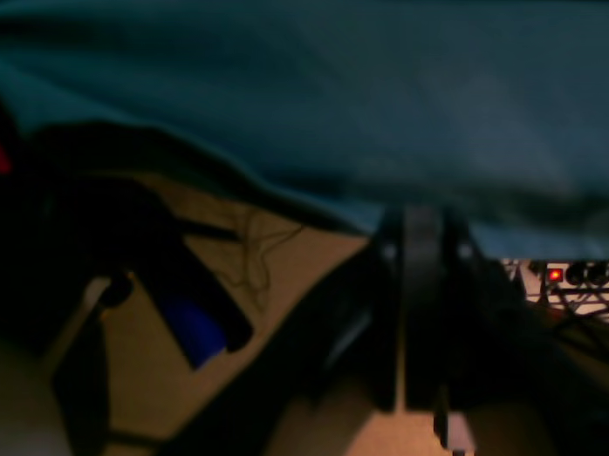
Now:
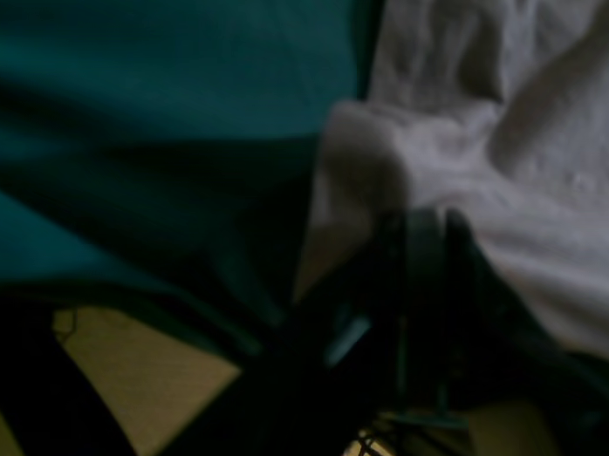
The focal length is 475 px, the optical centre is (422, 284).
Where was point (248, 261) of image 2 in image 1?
[235, 123]
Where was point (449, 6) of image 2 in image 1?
out of view
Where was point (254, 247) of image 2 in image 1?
[238, 110]
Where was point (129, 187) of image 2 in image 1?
[139, 81]
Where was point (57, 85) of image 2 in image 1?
[80, 16]
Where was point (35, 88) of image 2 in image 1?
[67, 22]
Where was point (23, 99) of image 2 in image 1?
[62, 32]
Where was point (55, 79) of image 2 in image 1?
[78, 11]
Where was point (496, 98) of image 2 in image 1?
out of view
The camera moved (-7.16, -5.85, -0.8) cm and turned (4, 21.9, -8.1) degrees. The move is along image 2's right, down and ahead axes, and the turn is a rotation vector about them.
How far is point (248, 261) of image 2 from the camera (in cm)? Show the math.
Same point in image 1: (235, 123)
Lens distortion: small
Corrected for the turn = (235, 123) rotated by (-4, -21.9, 8.1) degrees = (16, 78)
Shift in x = 16 - 248 = -232 px
Pixels from centre = 16 - 422 = -406 px
Depth = (focal length * move right - pixels from centre * move ahead) / shift = (475 * (-7.16) - (-406) * (-0.8)) / (-232) = (-3401 - 324.8) / (-232) = -3725.8 / (-232) = 16.1 cm
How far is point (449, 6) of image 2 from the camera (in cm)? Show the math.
Same point in image 1: out of view, so can't triangulate
Depth by eye: about 18.0 cm
